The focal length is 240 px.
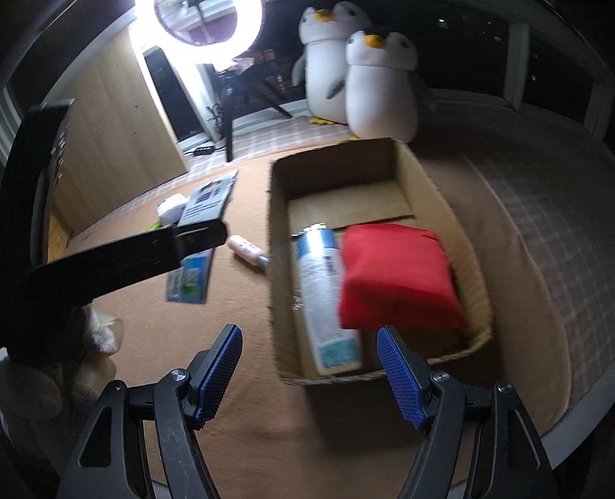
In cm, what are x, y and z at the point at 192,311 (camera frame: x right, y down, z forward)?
(-14.4, 5.9, 26.6)

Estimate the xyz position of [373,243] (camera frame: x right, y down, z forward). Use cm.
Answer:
(5.7, -1.8, 20.1)

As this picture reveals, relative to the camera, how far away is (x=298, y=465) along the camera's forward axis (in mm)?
158

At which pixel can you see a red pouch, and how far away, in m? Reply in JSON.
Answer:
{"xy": [400, 276], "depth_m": 0.170}

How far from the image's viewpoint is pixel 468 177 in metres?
0.283

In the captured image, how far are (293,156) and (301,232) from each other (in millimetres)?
98

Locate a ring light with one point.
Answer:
(210, 23)

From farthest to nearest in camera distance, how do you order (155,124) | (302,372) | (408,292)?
(155,124) > (302,372) > (408,292)

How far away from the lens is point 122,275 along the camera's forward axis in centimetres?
6.9

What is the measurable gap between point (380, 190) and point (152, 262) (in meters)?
0.281

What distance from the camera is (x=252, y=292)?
26.2cm

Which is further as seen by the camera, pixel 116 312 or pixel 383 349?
pixel 116 312

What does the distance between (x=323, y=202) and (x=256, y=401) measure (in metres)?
0.247

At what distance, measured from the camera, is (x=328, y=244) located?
23.4 cm

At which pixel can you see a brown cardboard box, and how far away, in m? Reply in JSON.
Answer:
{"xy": [434, 188], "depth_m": 0.207}

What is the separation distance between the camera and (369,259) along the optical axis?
0.187m

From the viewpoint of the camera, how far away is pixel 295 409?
189 millimetres

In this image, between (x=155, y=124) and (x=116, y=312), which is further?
(x=155, y=124)

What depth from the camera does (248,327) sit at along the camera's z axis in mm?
241
